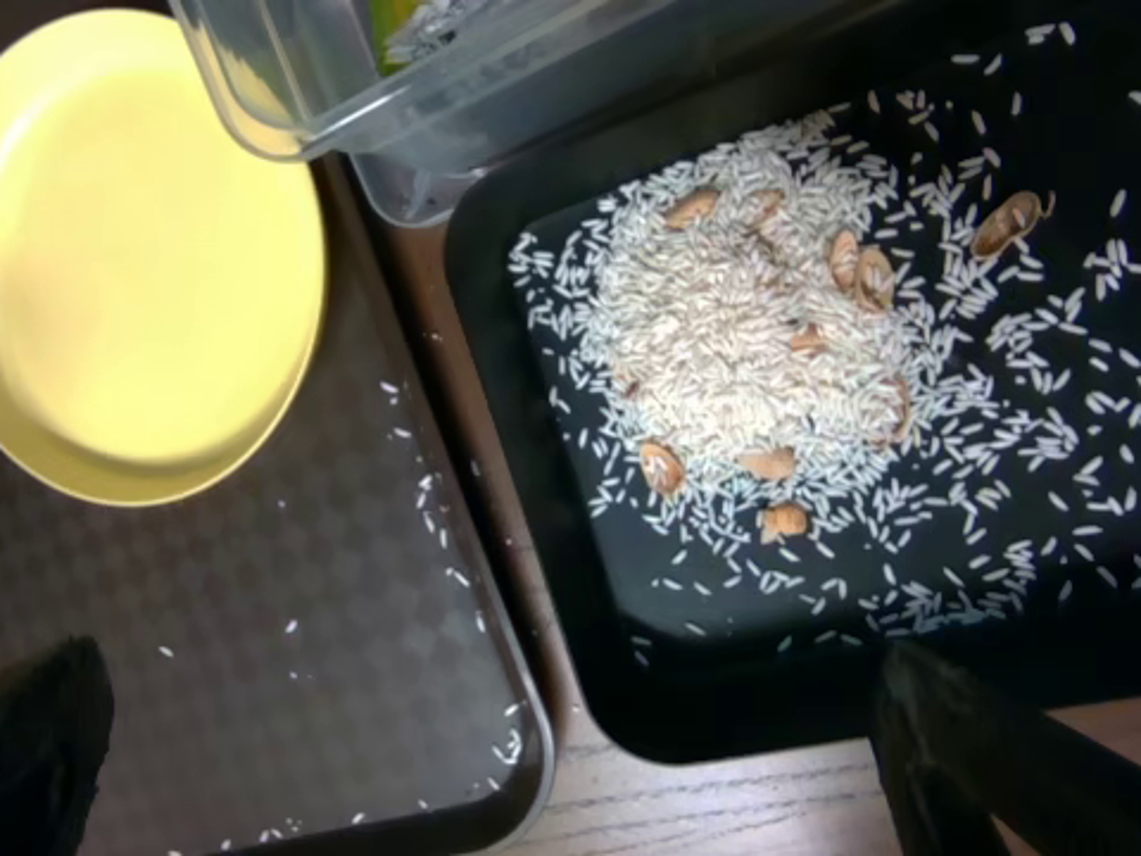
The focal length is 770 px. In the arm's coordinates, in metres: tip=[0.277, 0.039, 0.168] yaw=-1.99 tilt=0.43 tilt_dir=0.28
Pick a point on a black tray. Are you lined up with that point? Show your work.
Black tray: at (728, 700)
Where the gripper would land: (631, 478)
Offset right in the image ~ 0.034 m
Offset up in the image ~ -0.072 m
Image right, in the arm's axes = (cos(yaw), sin(yaw)) = (cos(-1.99), sin(-1.99)) = (-0.407, -0.913)
Image up, in the arm's axes = (-sin(yaw), cos(yaw)) = (0.913, -0.407)
Move = offset right * image right + offset up * image up = 0.034 * (-0.407, -0.913) + (-0.072) * (0.913, -0.407) = (-0.080, -0.002) m
Goal = tip + move = (0.277, 0.039) + (-0.080, -0.002) = (0.197, 0.037) m
Distance to move = sqrt((-0.080)**2 + (-0.002)**2) = 0.080 m
Lined up (within 0.02 m)? 0.080 >= 0.02, so no
